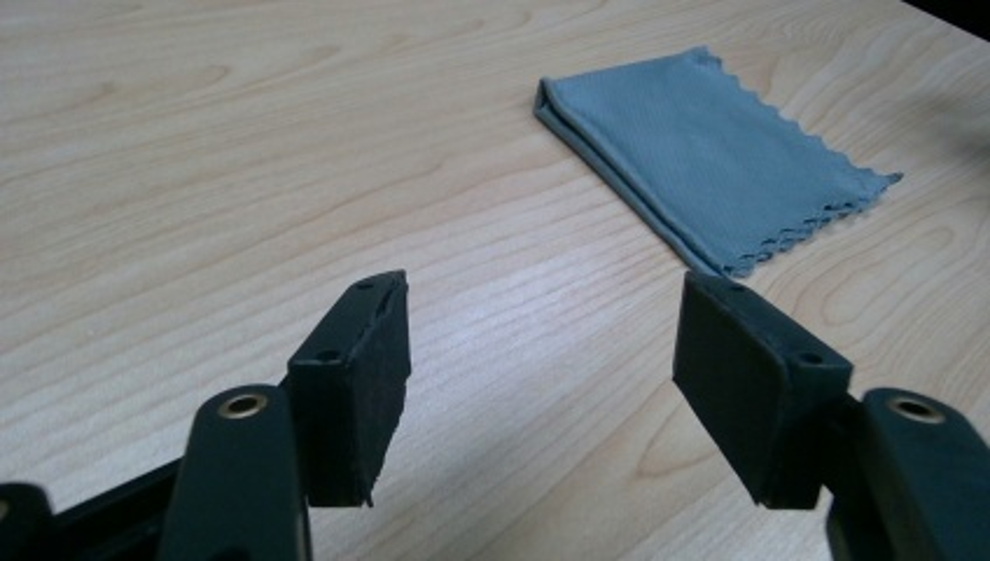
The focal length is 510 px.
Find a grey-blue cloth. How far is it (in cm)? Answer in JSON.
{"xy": [734, 183], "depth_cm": 21.7}
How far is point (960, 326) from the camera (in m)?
0.184
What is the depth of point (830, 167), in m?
0.234
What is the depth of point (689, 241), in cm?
18.5
